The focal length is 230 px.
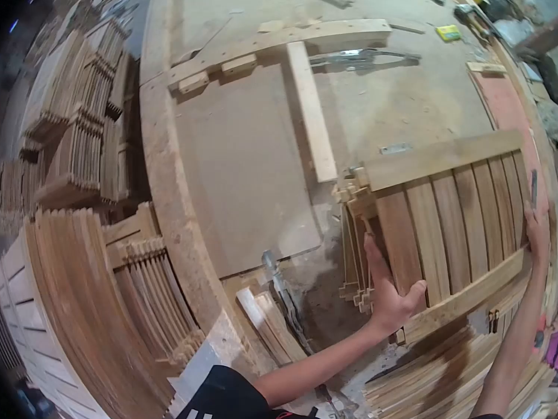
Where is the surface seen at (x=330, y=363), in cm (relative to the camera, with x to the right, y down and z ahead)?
(7.2, 25.0, 30.4)

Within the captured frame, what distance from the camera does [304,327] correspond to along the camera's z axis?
1.793 ft

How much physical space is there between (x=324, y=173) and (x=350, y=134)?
0.144 m

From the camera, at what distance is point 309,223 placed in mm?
551

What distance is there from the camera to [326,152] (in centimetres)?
50.9

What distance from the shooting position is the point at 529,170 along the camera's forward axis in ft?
1.549

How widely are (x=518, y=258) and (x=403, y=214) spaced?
1.063 feet

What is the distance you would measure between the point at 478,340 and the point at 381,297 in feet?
1.700

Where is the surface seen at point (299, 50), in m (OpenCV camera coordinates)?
(0.037, -0.426, 0.510)

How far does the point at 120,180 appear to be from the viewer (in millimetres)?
992

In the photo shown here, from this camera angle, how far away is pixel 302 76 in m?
0.515

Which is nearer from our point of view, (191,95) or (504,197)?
(504,197)

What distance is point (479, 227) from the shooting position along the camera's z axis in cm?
28.3

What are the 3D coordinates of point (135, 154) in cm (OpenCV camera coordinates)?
(-78.6, -28.5, 103.9)

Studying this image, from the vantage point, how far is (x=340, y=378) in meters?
0.550

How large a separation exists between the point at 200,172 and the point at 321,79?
1.351 feet

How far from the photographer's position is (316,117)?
0.510m

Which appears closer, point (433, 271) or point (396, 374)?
point (433, 271)

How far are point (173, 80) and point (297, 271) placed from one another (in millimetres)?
628

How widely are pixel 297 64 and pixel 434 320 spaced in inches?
25.48

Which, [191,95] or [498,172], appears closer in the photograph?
[498,172]
